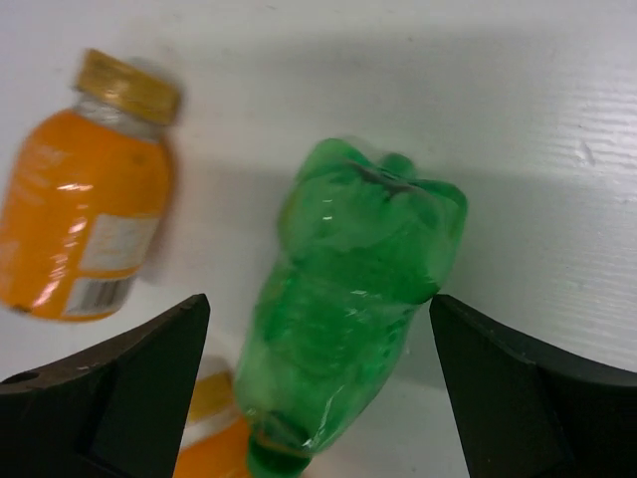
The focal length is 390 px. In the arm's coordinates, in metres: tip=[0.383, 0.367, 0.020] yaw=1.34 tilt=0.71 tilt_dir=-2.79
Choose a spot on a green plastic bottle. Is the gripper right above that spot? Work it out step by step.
Green plastic bottle: at (348, 298)
Going straight down, the gripper lands at: (318, 303)
Gap right in the picture ≈ 0.019 m
Gap up in the picture ≈ 0.012 m
Picture right, in the arm's axes = (cos(yaw), sin(yaw)) = (cos(1.34), sin(1.34)) = (0.229, 0.973)
Picture up, in the arm's axes = (-sin(yaw), cos(yaw)) = (-0.973, 0.229)
Move = gap right · picture right + gap up · picture up = 0.019 · (0.229, 0.973) + 0.012 · (-0.973, 0.229) = (-0.007, 0.021) m
New position = tip + move = (0.383, 0.367) + (-0.007, 0.021) = (0.376, 0.388) m
Length of the move = √((-0.007)² + 0.021²) = 0.022 m
Lined up (within 0.02 m)? 0.022 ≥ 0.02, so no
